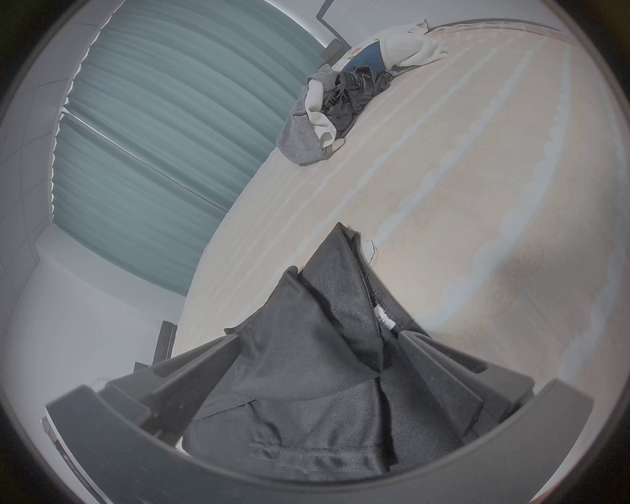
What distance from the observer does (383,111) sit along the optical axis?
0.232 m

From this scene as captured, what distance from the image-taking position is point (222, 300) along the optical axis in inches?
14.52

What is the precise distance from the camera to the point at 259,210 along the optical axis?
1.517 feet

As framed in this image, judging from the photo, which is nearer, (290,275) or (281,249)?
(290,275)

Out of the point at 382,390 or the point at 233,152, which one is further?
the point at 233,152

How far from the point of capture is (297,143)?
1.054 ft

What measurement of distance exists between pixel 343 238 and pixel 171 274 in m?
2.559

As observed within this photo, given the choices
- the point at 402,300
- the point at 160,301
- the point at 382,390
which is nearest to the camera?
the point at 382,390

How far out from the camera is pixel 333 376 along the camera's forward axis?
90 millimetres

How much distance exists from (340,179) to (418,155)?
10.8cm

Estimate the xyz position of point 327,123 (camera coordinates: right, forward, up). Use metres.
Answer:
(0.024, 0.270, 0.239)

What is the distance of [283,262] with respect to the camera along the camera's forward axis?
0.765ft

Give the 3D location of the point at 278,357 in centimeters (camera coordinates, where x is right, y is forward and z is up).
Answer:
(-3.1, 13.0, -9.0)

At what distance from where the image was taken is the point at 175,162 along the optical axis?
1.124 metres

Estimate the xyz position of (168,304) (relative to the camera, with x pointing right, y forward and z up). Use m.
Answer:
(-2.060, 1.871, -0.729)

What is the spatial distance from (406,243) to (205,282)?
2.524 feet

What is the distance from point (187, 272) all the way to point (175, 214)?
841 millimetres

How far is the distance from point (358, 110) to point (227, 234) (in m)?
0.681

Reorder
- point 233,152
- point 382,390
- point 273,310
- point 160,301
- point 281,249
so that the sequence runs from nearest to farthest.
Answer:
1. point 382,390
2. point 273,310
3. point 281,249
4. point 233,152
5. point 160,301

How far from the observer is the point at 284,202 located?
335 mm

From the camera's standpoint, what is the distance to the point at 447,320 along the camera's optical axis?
7.8cm

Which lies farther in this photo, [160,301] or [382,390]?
[160,301]

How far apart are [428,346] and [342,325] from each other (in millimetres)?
61
